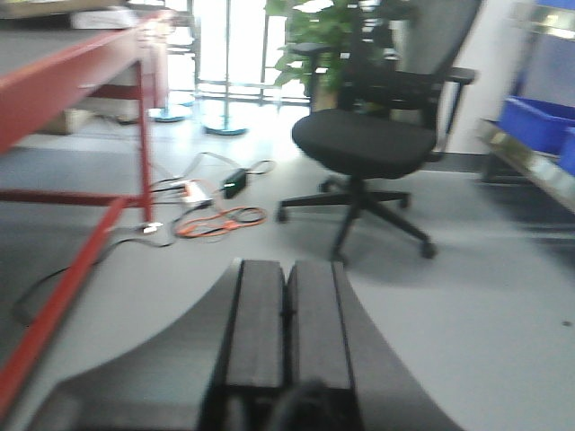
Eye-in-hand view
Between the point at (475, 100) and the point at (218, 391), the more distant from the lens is the point at (475, 100).
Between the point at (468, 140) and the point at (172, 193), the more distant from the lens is the point at (468, 140).
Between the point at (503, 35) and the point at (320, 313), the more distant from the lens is the point at (503, 35).
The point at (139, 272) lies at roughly 1.52 m from the camera.
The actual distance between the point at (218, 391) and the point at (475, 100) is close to 2.59 m.
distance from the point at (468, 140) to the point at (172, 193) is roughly 1.64 m
